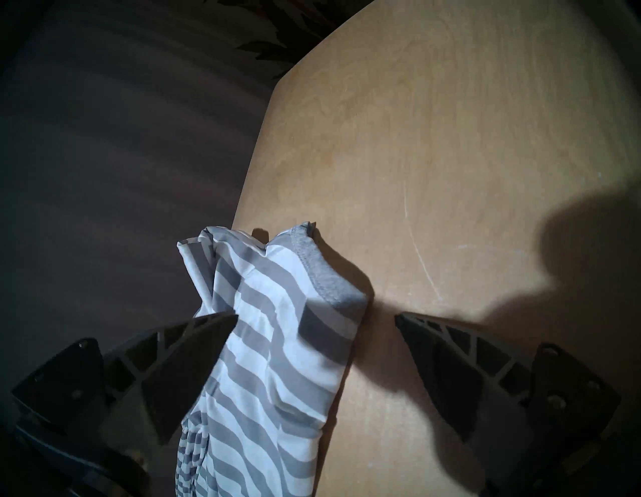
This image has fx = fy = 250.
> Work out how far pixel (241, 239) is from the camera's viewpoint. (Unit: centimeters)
~24.4 centimeters
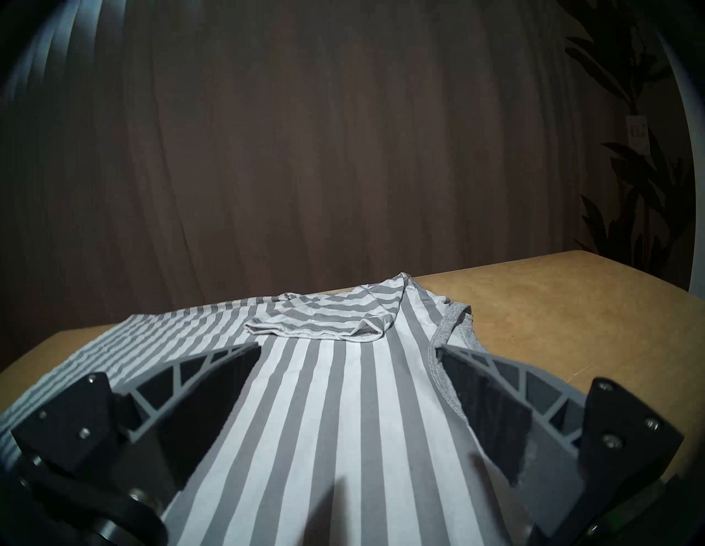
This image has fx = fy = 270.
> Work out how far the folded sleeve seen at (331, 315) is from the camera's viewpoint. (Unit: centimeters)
~37.4 centimeters
